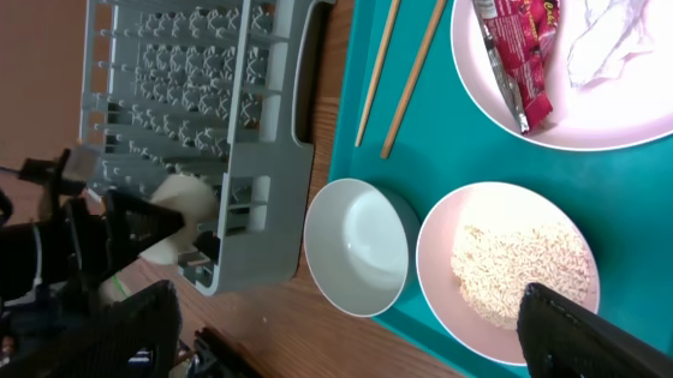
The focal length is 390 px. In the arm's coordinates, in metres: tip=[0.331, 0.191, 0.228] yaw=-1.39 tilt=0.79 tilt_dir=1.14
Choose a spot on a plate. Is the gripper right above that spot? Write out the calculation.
Plate: pixel (619, 113)
Going straight down, the gripper lands at: (557, 209)
Gap right in the image ≈ 0.034 m
Gap up in the image ≈ 0.064 m
Image right, in the arm's axes = (cos(yaw), sin(yaw)) = (cos(-1.39), sin(-1.39)) = (0.180, -0.984)
Image up, in the arm's axes = (-sin(yaw), cos(yaw)) = (0.984, 0.180)
Move = gap right * image right + gap up * image up = 0.034 * (0.180, -0.984) + 0.064 * (0.984, 0.180) = (0.069, -0.022) m
Target = tip + move = (0.331, 0.191) + (0.069, -0.022) = (0.400, 0.169) m
Distance to move = sqrt(0.069^2 + (-0.022)^2) = 0.072 m
Lined up (within 0.02 m)? 0.072 >= 0.02, so no
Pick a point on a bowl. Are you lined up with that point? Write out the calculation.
Bowl: pixel (359, 233)
Going straight down, the gripper lands at: (557, 209)
Gap right in the image ≈ -0.179 m
Gap up in the image ≈ -0.040 m
Image right, in the arm's axes = (cos(yaw), sin(yaw)) = (cos(-1.39), sin(-1.39)) = (0.180, -0.984)
Image up, in the arm's axes = (-sin(yaw), cos(yaw)) = (0.984, 0.180)
Move = gap right * image right + gap up * image up = -0.179 * (0.180, -0.984) + (-0.040) * (0.984, 0.180) = (-0.072, 0.169) m
Target = tip + move = (0.331, 0.191) + (-0.072, 0.169) = (0.259, 0.360) m
Distance to move = sqrt((-0.072)^2 + 0.169^2) = 0.184 m
Lined up (within 0.02 m)? 0.184 >= 0.02, so no
